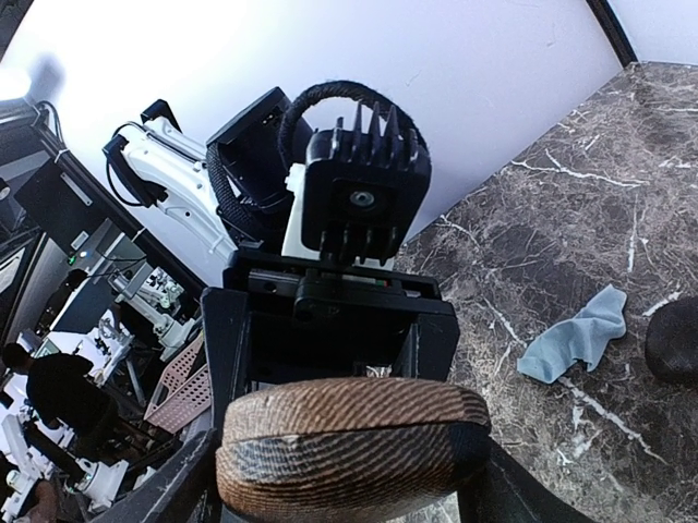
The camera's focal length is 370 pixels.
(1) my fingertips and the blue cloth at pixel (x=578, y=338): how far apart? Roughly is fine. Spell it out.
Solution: Twenty-six centimetres
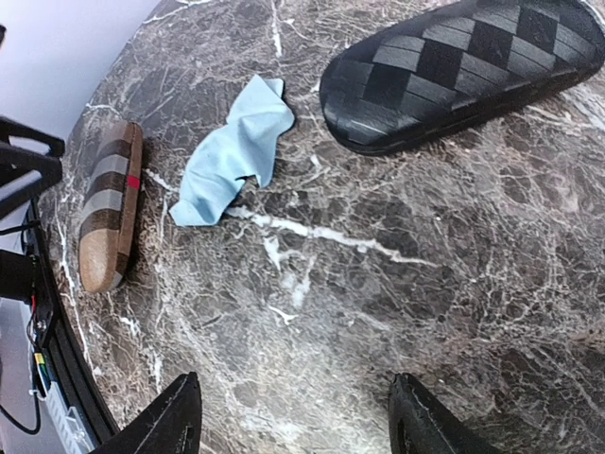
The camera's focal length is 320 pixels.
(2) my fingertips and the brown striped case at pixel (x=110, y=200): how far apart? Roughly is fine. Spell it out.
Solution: Twenty-one centimetres
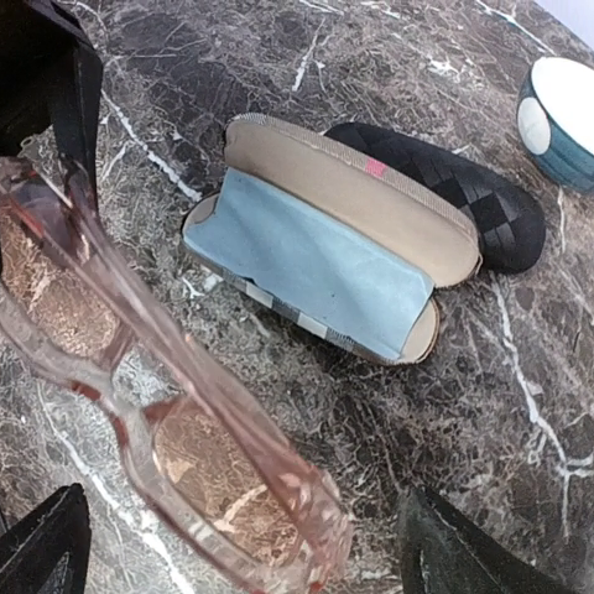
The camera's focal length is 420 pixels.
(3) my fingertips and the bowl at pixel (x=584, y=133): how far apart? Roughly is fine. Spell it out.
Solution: Thirty centimetres
